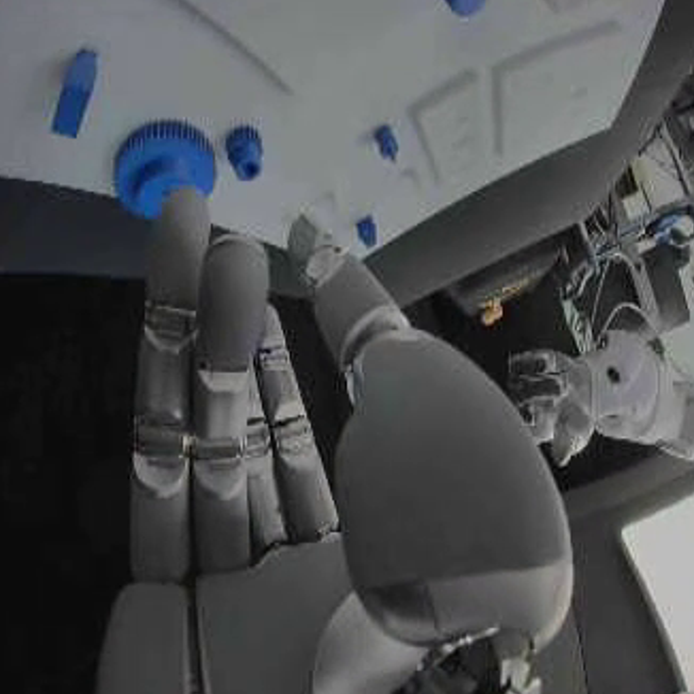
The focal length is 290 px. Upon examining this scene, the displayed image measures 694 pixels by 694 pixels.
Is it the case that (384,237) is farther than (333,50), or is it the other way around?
(384,237)

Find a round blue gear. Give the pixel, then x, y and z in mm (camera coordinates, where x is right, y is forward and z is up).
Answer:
(162,167), at (-96, 124, 78)

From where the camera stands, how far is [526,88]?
165mm

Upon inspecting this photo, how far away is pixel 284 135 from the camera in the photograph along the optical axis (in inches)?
6.39

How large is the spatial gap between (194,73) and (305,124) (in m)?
0.074

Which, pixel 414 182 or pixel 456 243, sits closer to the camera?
pixel 414 182

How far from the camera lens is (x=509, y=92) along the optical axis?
16.8 centimetres

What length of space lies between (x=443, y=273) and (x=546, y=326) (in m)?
2.303

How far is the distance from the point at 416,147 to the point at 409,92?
55 millimetres

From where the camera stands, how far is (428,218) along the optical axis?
0.355 meters

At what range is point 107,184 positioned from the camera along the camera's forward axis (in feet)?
0.415

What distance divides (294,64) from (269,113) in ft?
0.100

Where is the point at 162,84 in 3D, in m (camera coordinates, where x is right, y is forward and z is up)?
(-0.086, 0.100, 0.102)

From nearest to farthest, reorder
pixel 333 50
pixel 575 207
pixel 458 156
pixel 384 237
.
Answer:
pixel 333 50, pixel 458 156, pixel 384 237, pixel 575 207

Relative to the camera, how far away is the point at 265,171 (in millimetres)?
183

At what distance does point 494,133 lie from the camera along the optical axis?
20.8cm

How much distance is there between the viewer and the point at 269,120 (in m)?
0.148

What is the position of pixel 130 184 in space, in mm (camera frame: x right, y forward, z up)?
(-120, 125, 76)
